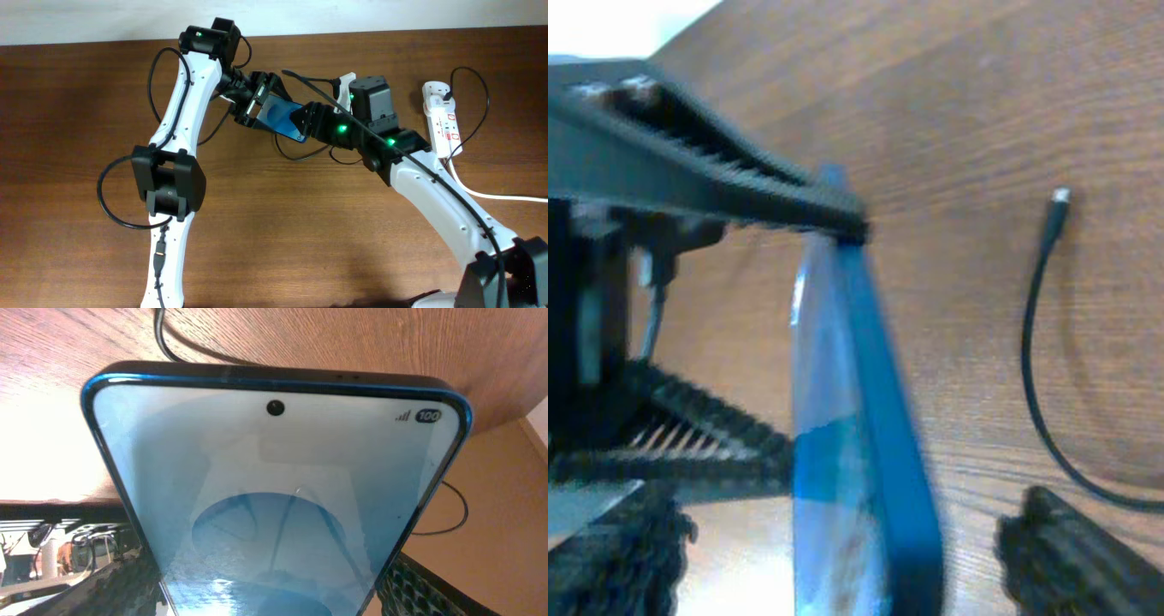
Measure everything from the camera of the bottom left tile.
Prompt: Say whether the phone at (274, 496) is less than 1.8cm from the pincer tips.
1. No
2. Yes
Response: 1

